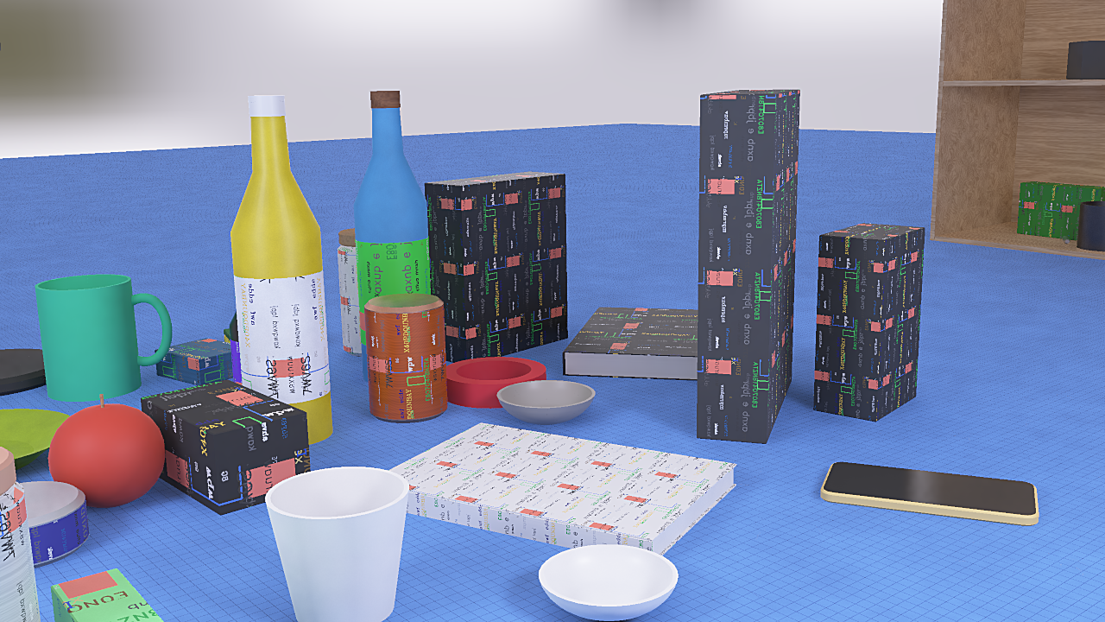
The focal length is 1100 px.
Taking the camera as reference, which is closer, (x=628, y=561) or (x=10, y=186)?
(x=628, y=561)

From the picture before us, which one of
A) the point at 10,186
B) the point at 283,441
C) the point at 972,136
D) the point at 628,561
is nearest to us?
the point at 628,561

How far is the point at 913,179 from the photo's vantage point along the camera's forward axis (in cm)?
319.7

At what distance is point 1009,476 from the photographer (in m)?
0.86

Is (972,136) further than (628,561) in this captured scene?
Yes

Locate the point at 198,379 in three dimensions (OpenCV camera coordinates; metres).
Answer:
(-0.373, 0.072, 1.157)

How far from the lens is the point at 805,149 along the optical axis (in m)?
4.51

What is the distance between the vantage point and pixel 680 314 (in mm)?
1342

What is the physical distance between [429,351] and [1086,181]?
1.59m

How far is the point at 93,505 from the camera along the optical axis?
81.4cm

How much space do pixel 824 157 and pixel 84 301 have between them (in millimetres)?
3344

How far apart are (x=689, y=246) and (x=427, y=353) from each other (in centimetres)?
109.4

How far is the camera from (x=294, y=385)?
37.40 inches

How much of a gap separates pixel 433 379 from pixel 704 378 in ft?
0.83

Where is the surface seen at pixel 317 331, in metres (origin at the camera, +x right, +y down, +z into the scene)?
(-0.205, 0.018, 0.958)

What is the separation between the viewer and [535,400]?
3.470ft

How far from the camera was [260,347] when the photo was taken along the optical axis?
941 millimetres
